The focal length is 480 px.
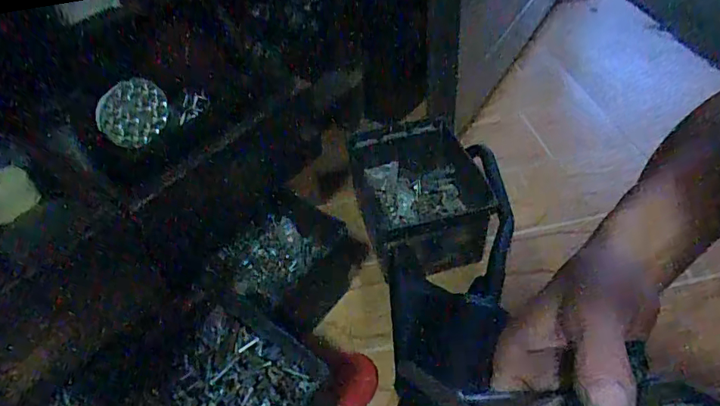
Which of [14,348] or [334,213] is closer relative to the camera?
[14,348]

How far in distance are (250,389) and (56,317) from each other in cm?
22.6

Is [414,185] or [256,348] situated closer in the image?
[256,348]

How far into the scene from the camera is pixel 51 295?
52.8 cm

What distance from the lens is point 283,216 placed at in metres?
0.70

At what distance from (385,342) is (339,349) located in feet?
0.21

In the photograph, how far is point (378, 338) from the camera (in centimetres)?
67.7

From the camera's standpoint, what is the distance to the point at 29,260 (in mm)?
521

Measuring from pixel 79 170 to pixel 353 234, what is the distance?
0.37m

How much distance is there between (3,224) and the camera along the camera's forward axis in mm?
519

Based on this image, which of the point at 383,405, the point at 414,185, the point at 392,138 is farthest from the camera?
the point at 414,185

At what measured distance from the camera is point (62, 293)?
53.2 centimetres

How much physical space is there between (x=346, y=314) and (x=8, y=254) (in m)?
0.41

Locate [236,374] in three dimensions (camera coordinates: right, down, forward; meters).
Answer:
(-0.140, 0.194, 0.547)

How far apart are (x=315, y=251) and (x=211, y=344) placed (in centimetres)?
20.9

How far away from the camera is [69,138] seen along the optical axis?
55.3cm

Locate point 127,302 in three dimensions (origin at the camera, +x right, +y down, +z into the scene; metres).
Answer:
(-0.271, 0.116, 0.564)

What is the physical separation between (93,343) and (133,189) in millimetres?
195

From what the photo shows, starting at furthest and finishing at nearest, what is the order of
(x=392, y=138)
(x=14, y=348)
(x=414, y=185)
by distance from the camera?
(x=414, y=185), (x=392, y=138), (x=14, y=348)

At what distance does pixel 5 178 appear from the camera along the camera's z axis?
1.695 feet

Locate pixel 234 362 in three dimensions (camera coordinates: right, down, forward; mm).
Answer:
(-145, 184, 560)

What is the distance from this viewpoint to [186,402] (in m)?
0.54

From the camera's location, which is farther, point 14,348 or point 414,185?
point 414,185
